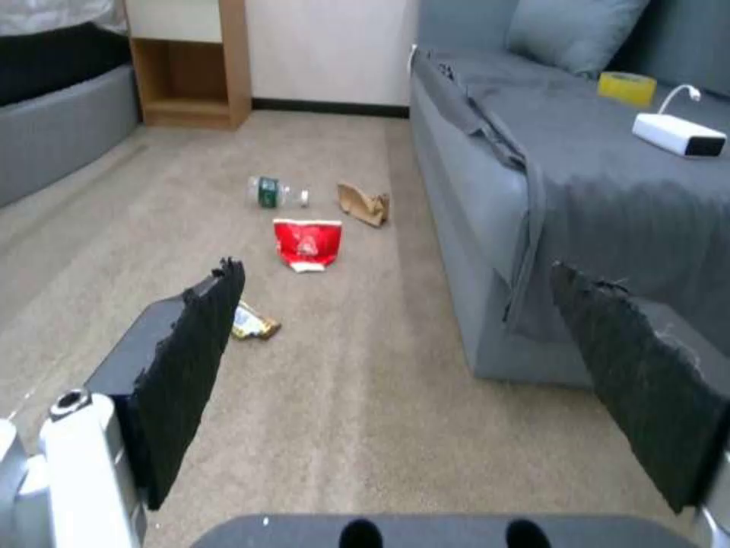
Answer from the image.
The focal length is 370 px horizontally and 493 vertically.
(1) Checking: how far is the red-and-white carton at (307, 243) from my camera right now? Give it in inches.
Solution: 35.7
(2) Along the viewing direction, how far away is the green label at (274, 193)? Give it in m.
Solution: 1.106
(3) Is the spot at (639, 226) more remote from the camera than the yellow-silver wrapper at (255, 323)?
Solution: no
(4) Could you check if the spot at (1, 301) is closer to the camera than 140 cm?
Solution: yes
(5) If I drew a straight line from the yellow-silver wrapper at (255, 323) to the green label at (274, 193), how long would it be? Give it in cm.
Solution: 45.1
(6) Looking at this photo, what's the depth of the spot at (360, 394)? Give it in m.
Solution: 0.644
